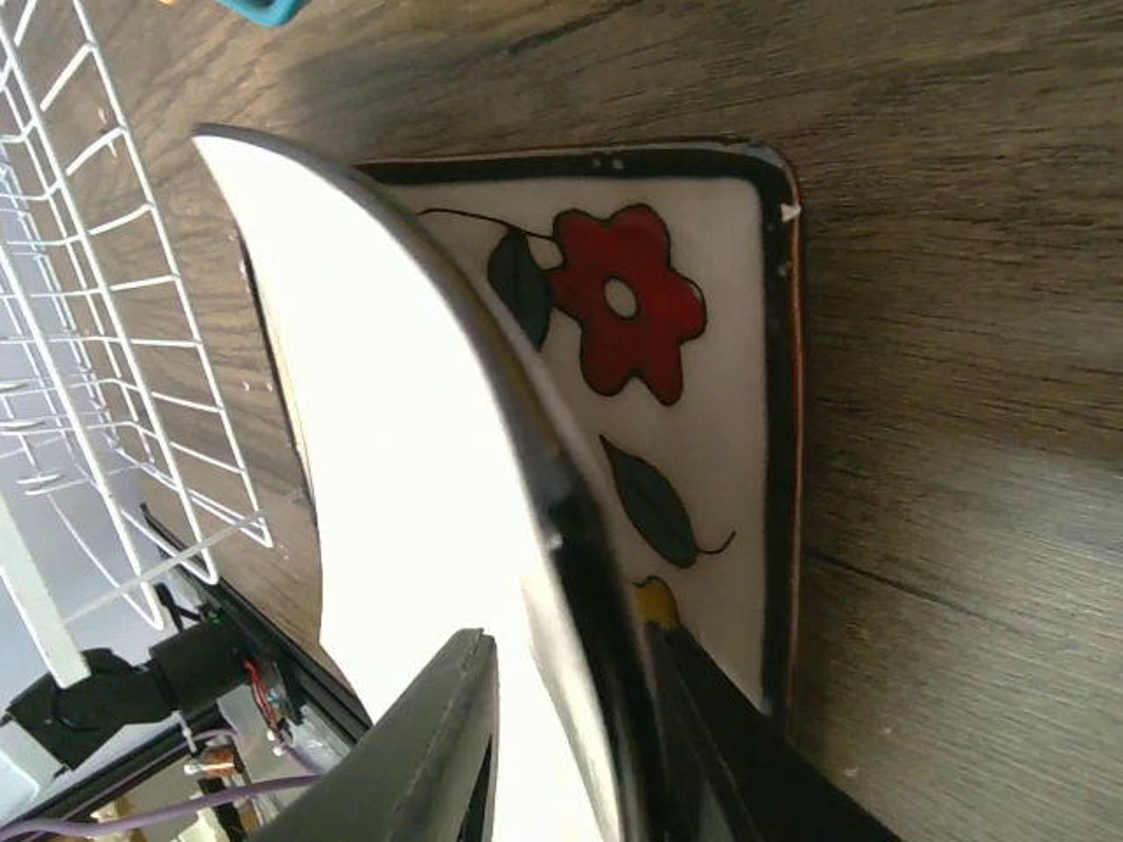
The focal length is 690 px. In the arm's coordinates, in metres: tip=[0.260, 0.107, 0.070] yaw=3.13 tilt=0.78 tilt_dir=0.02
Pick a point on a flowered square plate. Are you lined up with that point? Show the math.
Flowered square plate: pixel (702, 351)
Where the gripper would land, going straight down: (569, 668)
Offset right in the picture: about -0.015 m, ignoring height (the point only appears right of the landing spot because of the viewpoint)
Offset up in the picture: about 0.030 m
Picture right, in the arm's axes = (cos(yaw), sin(yaw)) = (cos(3.13), sin(3.13)) = (-1.000, 0.012)
Picture up, in the arm's axes = (-sin(yaw), cos(yaw)) = (-0.012, -1.000)
Move = offset right * picture right + offset up * picture up = -0.015 * (-1.000, 0.012) + 0.030 * (-0.012, -1.000) = (0.015, -0.030) m
Target = tip + move = (0.260, 0.107) + (0.015, -0.030) = (0.275, 0.077) m
Length of the move = sqrt(0.015^2 + (-0.030)^2) = 0.034 m
Lined up (within 0.02 m)? 0.034 >= 0.02, so no
